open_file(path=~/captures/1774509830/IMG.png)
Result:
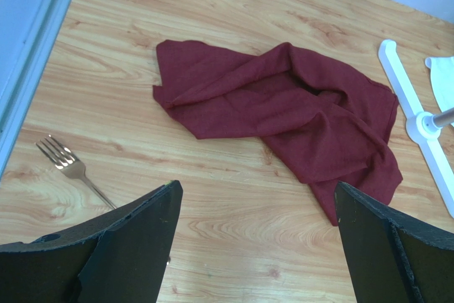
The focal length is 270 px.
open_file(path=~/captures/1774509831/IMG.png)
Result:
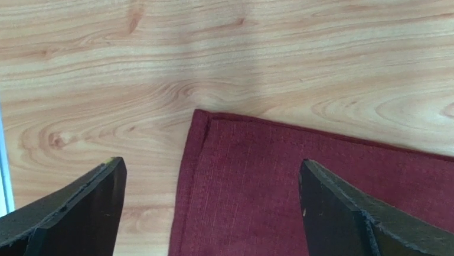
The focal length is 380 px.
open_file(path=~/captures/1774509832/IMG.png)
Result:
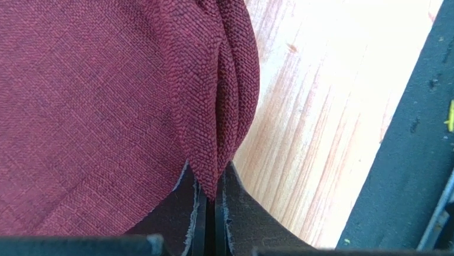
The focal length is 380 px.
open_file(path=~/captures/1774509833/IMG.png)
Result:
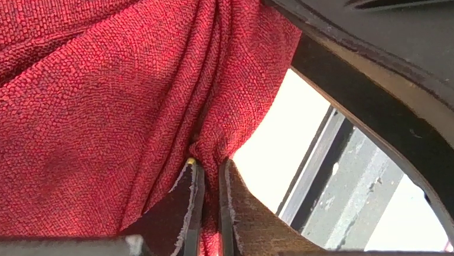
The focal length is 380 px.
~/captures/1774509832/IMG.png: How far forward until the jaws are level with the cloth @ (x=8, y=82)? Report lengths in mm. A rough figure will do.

30 millimeters.

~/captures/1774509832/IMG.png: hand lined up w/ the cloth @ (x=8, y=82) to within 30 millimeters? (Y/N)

N

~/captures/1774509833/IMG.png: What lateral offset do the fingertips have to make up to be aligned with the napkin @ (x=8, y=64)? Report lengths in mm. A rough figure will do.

Around 54 millimeters left.

